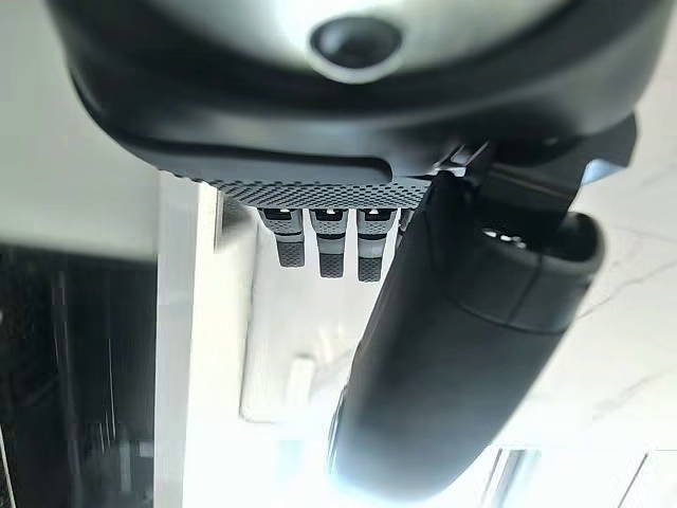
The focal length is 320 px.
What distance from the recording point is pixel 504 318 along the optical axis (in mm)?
58

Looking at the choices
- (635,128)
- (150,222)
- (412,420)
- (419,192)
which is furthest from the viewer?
(150,222)

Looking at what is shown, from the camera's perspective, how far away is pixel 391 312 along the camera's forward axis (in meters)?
0.071

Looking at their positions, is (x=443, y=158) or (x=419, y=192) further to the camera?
(x=419, y=192)

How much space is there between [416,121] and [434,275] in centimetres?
2.7

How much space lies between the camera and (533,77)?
0.151 ft

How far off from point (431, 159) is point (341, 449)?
3.09 inches

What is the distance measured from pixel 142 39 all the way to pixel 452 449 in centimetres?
9.8

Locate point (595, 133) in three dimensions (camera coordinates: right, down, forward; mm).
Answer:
(40, -23, 54)

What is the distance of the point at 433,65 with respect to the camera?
46 mm

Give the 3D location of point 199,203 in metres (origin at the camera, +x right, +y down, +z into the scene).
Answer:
(-0.169, -0.070, 0.350)

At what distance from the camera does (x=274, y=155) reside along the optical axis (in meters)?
0.061

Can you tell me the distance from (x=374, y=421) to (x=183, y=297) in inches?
13.81

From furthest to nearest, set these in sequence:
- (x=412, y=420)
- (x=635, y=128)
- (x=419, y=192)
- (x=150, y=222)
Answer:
(x=150, y=222)
(x=419, y=192)
(x=412, y=420)
(x=635, y=128)

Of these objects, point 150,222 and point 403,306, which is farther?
point 150,222

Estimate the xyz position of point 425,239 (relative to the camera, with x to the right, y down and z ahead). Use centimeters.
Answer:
(1.4, -0.6, 6.3)

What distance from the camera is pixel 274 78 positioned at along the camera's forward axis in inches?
1.91

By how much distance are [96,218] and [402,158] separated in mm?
428

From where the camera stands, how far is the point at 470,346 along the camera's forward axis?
63 millimetres

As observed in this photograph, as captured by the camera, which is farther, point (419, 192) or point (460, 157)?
point (419, 192)

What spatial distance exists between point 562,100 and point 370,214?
0.104m

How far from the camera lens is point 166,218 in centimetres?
34.3

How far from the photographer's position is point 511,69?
4.5 centimetres
